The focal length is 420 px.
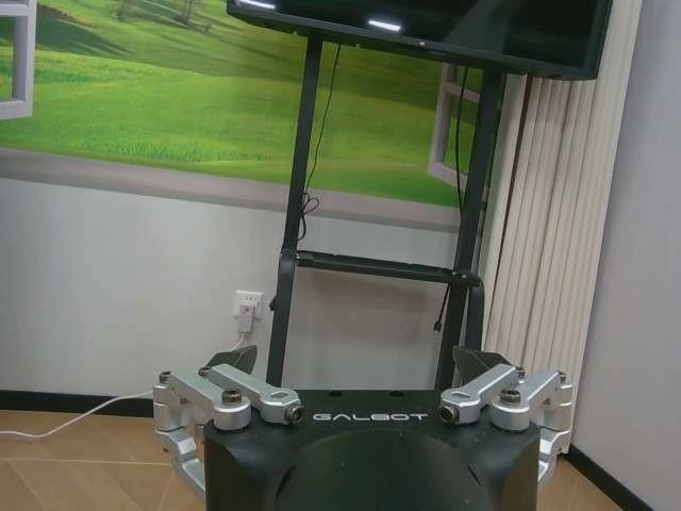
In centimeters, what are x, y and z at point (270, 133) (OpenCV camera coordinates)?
(-19.4, -37.7, 124.1)

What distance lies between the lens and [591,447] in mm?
1298

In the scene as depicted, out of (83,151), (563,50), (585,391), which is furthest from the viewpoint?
(585,391)

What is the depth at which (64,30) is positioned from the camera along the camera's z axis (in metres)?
1.130

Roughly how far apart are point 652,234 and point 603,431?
0.610m

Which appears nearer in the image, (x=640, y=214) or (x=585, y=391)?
(x=640, y=214)

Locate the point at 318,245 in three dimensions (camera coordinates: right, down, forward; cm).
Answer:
(-5.3, -4.4, 131.2)

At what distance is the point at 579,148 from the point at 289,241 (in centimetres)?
90.4

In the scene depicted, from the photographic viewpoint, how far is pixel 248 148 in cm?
123.8

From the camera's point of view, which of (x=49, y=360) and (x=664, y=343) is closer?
(x=664, y=343)

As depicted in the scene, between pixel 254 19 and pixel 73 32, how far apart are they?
21.42 inches

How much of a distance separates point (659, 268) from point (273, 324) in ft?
3.459

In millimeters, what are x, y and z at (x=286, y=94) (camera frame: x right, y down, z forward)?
(-145, -492, 1233)

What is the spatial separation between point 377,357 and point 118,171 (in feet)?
3.218

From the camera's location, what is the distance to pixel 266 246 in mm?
1285

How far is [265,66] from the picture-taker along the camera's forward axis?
121.4 centimetres

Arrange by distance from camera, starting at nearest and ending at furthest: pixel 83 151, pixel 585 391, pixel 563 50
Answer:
pixel 563 50, pixel 83 151, pixel 585 391

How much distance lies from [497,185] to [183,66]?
98.7cm

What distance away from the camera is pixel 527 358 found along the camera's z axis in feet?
4.242

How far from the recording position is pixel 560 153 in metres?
1.231

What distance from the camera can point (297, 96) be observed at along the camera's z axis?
1.236m

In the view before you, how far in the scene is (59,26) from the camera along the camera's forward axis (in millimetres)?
1127

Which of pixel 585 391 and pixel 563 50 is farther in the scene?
pixel 585 391
